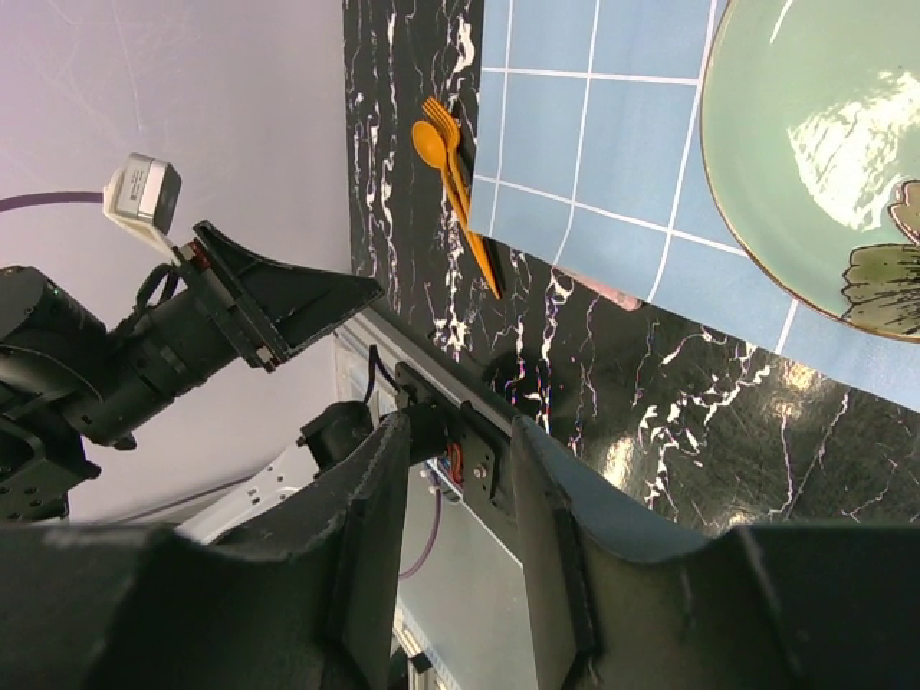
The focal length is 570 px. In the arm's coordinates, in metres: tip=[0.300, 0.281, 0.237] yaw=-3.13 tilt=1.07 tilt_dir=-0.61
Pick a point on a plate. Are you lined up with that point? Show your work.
Plate: pixel (810, 115)
Going straight down, the gripper lands at: (826, 309)
Gap right in the picture ≈ -0.027 m
Gap up in the picture ≈ 0.083 m
Picture right, in the arm's axes = (cos(yaw), sin(yaw)) = (cos(-3.13), sin(-3.13)) = (-1.000, -0.012)
Picture up, in the arm's axes = (-sin(yaw), cos(yaw)) = (0.012, -1.000)
Move = gap right * picture right + gap up * picture up = -0.027 * (-1.000, -0.012) + 0.083 * (0.012, -1.000) = (0.028, -0.083) m
Target = tip + move = (0.300, 0.281) + (0.028, -0.083) = (0.328, 0.198) m
Length of the move = sqrt(0.028^2 + (-0.083)^2) = 0.088 m
Lined up (within 0.02 m)? 0.088 >= 0.02, so no
